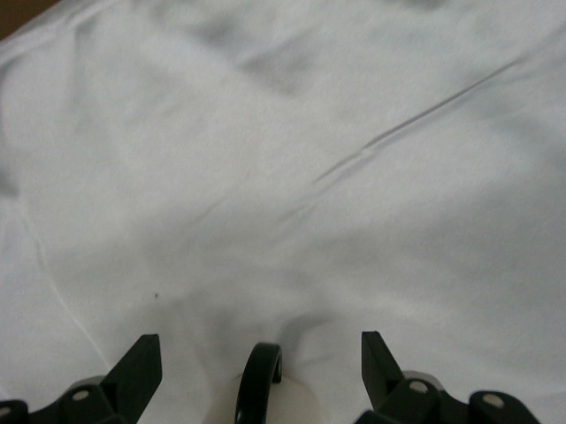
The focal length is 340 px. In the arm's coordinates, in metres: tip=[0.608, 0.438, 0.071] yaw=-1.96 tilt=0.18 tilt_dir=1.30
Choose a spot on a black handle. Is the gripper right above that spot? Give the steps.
Black handle: pixel (259, 379)
Where the gripper would land: (286, 286)
Gap right in the picture ≈ -0.004 m
Gap up in the picture ≈ -0.025 m
Picture right, in the arm's axes = (cos(yaw), sin(yaw)) = (cos(-1.96), sin(-1.96)) = (-0.379, -0.925)
Picture up, in the arm's axes = (-sin(yaw), cos(yaw)) = (0.925, -0.379)
Move = gap right × picture right + gap up × picture up = -0.004 × (-0.379, -0.925) + (-0.025) × (0.925, -0.379) = (-0.022, 0.013) m
Goal = tip + move = (0.608, 0.438) + (-0.022, 0.013) = (0.586, 0.451) m
Distance to move = √((-0.022)² + 0.013²) = 0.026 m
Lined up (within 0.02 m)? 0.026 ≥ 0.02, so no
